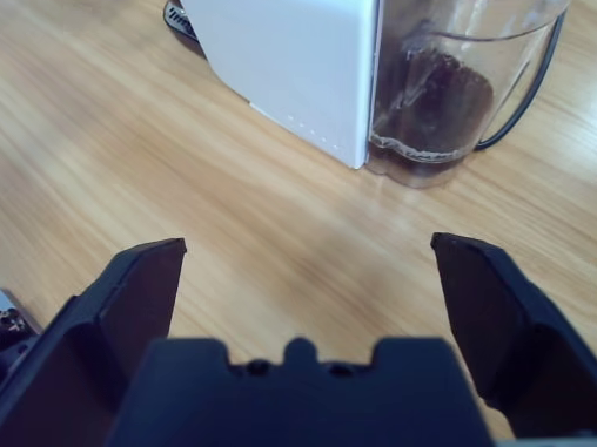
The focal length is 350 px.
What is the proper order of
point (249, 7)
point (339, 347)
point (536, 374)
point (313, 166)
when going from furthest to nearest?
point (313, 166) > point (339, 347) > point (249, 7) > point (536, 374)

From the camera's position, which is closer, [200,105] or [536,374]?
[536,374]

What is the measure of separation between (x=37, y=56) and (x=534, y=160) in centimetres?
51.2

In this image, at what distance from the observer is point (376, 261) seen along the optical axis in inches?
10.61

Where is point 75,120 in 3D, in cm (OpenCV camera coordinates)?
(-22.4, -10.3, 36.1)

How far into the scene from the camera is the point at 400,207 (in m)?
0.28

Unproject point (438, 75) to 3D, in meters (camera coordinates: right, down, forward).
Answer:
(0.070, -0.074, 0.182)

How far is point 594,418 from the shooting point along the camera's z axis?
58mm

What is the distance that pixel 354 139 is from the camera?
0.853ft

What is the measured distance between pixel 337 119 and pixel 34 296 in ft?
0.96

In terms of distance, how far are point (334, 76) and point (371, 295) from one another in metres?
0.15

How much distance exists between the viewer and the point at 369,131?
253 millimetres

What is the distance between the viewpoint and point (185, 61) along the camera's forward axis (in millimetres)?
369

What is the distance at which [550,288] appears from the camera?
0.808 feet

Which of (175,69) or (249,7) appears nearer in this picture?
(249,7)

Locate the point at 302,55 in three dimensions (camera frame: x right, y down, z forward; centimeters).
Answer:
(0.3, -10.2, 22.3)

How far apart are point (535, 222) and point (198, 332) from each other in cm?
27.2

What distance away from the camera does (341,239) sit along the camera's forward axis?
0.916 feet

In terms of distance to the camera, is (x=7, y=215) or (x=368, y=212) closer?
(x=368, y=212)

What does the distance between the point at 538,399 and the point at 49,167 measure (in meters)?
0.41

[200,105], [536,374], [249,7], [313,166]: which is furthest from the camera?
[200,105]

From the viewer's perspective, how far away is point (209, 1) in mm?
248

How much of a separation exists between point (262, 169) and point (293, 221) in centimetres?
5.7
